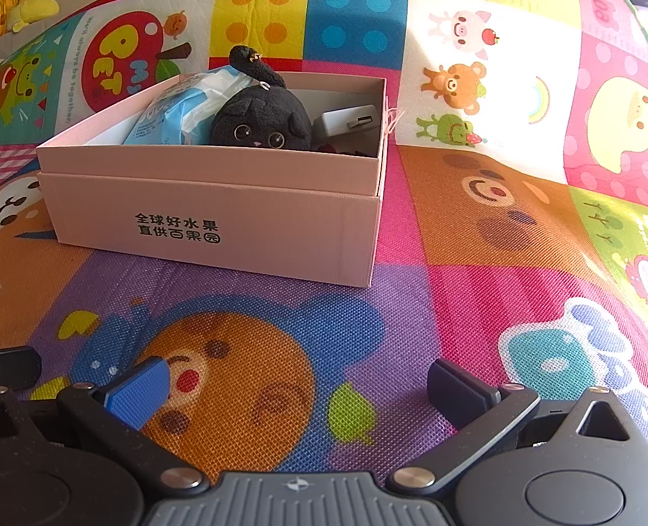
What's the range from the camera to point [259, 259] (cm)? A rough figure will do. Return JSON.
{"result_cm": 20}
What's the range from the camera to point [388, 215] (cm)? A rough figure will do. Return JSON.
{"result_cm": 26}
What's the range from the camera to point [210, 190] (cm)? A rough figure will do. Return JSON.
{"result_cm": 17}
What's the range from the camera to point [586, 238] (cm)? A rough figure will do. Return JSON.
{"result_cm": 32}
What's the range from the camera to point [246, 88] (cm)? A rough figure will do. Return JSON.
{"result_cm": 25}
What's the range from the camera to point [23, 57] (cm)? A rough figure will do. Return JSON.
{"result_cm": 38}
